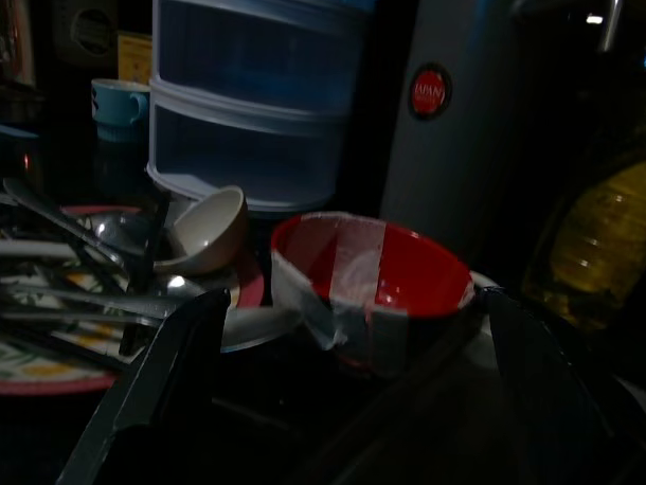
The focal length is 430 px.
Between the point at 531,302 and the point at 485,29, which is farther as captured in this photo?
the point at 485,29

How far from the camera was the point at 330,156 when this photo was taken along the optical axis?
545mm

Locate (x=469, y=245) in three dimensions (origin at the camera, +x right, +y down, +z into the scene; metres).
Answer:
(0.143, 0.001, 0.416)

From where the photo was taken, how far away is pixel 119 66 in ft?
2.214

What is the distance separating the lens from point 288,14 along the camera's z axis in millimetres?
382

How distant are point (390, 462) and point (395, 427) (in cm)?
2.6

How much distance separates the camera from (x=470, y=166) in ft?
1.237

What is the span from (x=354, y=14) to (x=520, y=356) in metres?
0.412

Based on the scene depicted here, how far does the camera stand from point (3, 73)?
676 millimetres

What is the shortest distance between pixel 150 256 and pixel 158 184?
0.742 feet

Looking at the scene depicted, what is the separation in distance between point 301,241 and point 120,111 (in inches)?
18.00

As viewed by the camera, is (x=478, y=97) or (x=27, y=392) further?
(x=478, y=97)

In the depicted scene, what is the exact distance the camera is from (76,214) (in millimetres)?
323

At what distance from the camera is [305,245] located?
0.992 feet

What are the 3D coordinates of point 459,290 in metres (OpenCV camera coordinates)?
(0.083, 0.029, 0.262)

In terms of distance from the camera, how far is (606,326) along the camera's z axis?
0.383 m

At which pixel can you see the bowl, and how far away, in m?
(371, 282), 0.326 m

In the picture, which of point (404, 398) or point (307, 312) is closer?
point (307, 312)
